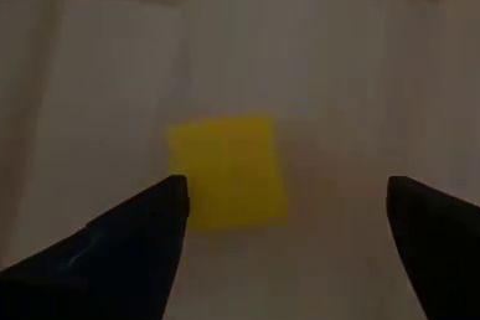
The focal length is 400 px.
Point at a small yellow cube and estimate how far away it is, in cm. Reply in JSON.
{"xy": [226, 169], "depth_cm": 11.1}
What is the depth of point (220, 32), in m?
0.144
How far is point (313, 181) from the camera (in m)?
0.140
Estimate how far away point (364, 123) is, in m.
0.142
